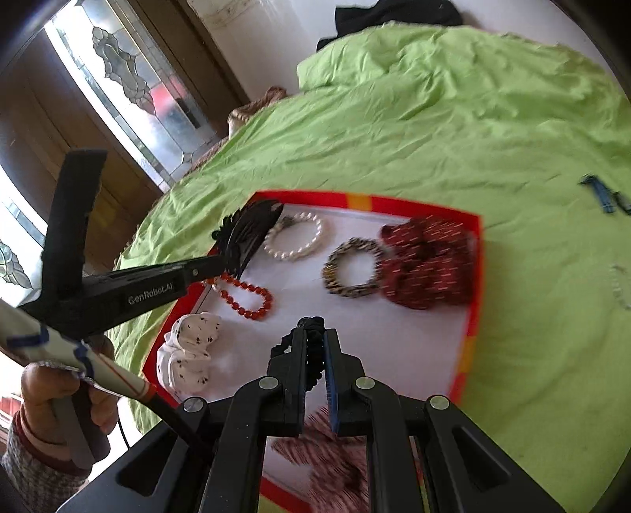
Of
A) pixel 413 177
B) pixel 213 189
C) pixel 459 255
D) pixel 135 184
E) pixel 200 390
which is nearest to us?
pixel 459 255

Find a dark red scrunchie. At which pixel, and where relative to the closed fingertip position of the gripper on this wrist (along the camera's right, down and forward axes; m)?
(430, 268), offset (0.084, -0.038, 0.029)

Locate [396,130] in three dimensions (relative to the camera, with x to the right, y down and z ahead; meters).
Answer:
(0.137, -0.227, 0.324)

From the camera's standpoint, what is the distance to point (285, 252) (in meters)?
0.242

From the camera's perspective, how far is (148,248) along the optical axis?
37.1 cm

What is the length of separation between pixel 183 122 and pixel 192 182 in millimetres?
602

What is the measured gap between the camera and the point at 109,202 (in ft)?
2.111

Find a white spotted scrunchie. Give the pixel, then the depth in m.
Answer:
(189, 351), 0.166 m

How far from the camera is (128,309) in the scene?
0.092m

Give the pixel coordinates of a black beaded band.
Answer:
(314,328)

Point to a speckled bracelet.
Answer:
(357,293)

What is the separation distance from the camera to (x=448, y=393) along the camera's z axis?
0.129m

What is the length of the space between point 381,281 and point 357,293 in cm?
2.3

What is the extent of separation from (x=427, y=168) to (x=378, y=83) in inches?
9.21

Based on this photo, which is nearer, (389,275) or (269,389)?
(269,389)

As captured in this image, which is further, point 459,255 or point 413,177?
point 413,177

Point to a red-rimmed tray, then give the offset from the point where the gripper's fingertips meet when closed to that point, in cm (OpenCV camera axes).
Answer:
[316, 196], offset (0.4, -11.9, 13.0)

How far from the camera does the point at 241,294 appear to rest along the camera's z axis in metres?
0.236

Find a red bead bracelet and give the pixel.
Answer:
[237,283]

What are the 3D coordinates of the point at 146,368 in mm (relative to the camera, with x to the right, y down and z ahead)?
(-175, 104, 198)

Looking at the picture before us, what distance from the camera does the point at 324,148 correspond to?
349mm

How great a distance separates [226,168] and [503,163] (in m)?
0.486

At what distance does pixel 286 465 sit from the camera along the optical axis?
0.431ft
